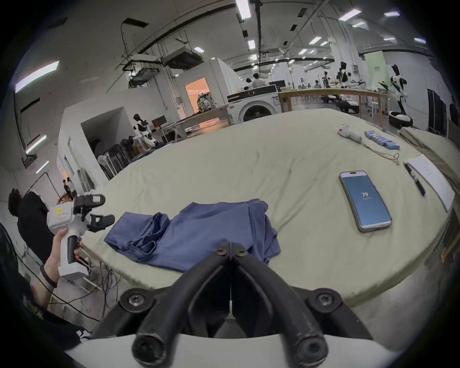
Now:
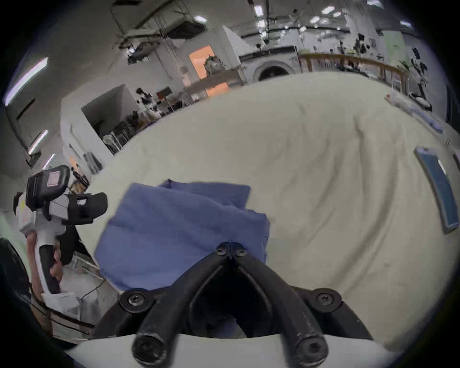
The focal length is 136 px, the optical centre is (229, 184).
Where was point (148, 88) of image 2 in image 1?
[144, 115]
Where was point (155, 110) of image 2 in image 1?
[150, 138]
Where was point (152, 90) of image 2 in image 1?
[148, 118]
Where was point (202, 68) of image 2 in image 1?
[196, 102]
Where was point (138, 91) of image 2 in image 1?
[135, 117]
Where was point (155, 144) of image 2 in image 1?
[153, 175]
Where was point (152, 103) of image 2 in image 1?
[148, 130]
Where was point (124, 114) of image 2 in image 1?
[120, 137]
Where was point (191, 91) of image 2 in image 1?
[184, 125]
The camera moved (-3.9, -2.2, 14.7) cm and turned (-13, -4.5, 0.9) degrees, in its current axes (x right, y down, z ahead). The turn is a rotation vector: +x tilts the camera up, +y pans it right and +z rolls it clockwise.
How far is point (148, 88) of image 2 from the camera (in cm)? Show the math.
In image 1: (144, 115)
Lens distortion: too large to triangulate
Depth ≈ 390.3 cm
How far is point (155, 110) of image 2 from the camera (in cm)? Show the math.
In image 1: (150, 138)
Lens distortion: too large to triangulate
Depth ≈ 322.5 cm
